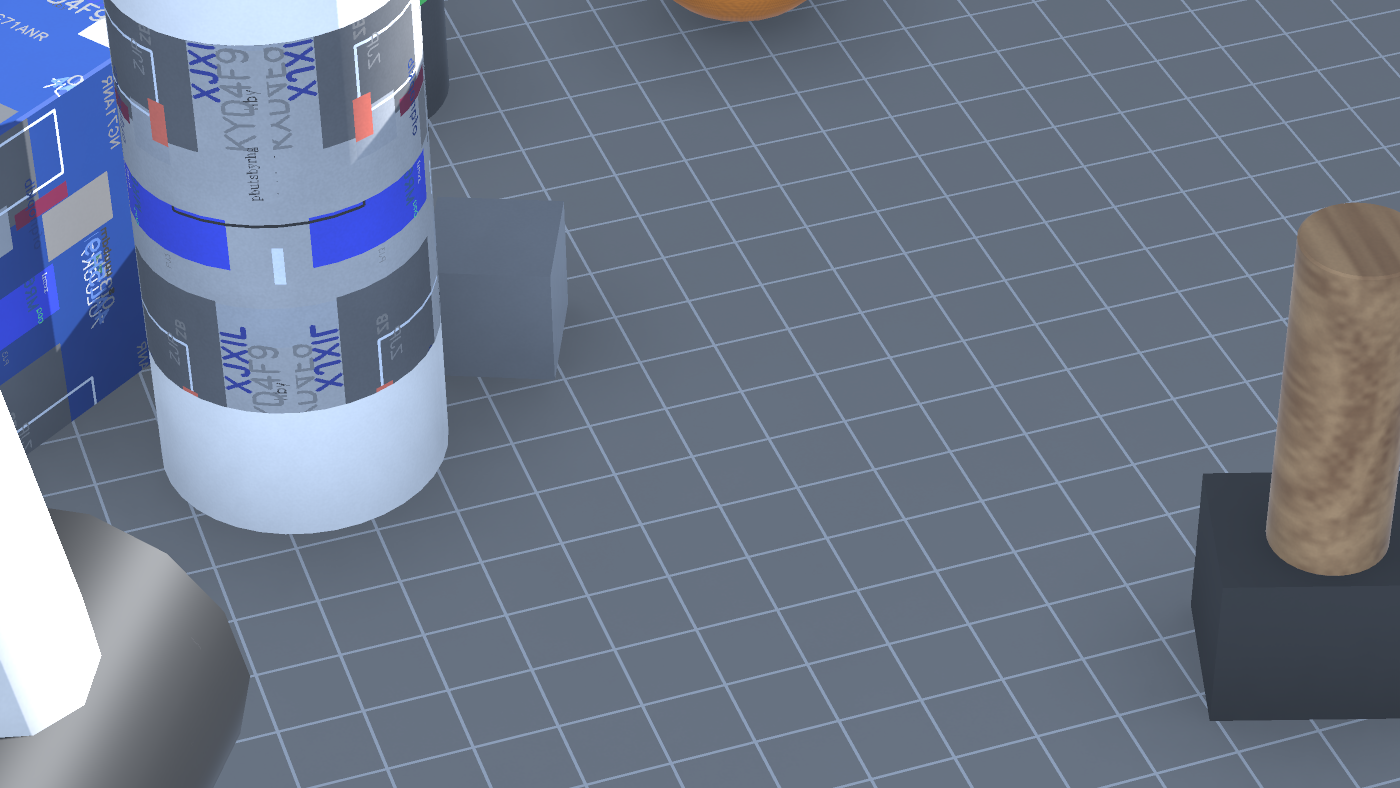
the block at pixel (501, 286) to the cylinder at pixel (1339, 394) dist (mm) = 249
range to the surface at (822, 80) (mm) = 1142
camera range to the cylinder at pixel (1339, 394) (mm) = 865
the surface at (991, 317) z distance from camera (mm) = 1050
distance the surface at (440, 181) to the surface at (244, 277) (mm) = 180
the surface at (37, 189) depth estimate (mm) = 970
